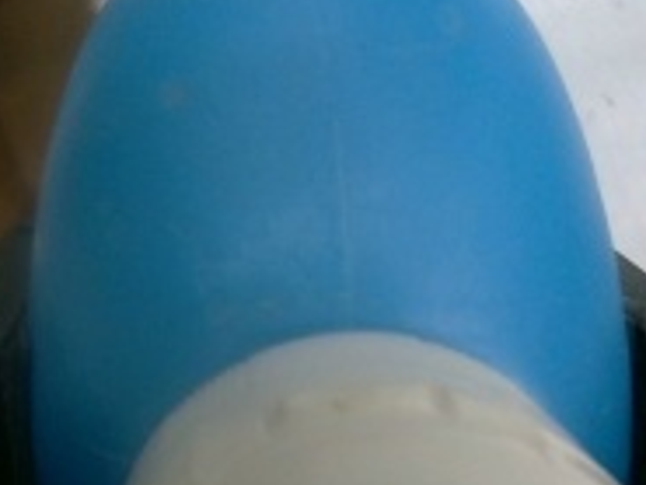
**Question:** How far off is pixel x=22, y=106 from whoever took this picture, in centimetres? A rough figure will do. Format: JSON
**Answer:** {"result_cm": 40}

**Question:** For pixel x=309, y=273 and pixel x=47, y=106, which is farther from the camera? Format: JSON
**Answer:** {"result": "pixel x=47, y=106"}

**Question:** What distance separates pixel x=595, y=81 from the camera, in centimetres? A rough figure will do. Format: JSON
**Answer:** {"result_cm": 45}

